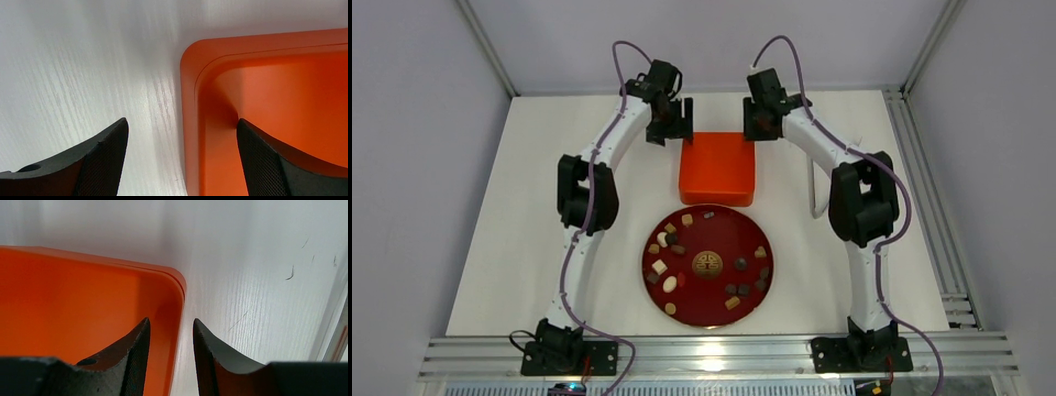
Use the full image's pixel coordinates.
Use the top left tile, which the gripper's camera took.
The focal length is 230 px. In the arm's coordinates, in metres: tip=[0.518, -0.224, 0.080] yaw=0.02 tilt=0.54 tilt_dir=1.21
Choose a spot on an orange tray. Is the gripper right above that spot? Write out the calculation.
Orange tray: at (282, 71)
Where the gripper would land: (168, 92)
Offset right in the image: about 0.061 m
Offset up in the image: about 0.034 m
Image right, in the arm's axes = (cos(yaw), sin(yaw)) = (cos(0.02), sin(0.02)) = (1.000, 0.020)
Image up, in the arm's axes = (-sin(yaw), cos(yaw)) = (-0.020, 1.000)
Move = offset right * image right + offset up * image up = 0.061 * (1.000, 0.020) + 0.034 * (-0.020, 1.000) = (0.060, 0.035) m
New position = tip + move = (0.518, -0.224) + (0.060, 0.035) = (0.578, -0.189) m
Length of the move = sqrt(0.060^2 + 0.035^2) = 0.069 m
Lined up (within 0.02 m)? 0.069 >= 0.02, so no
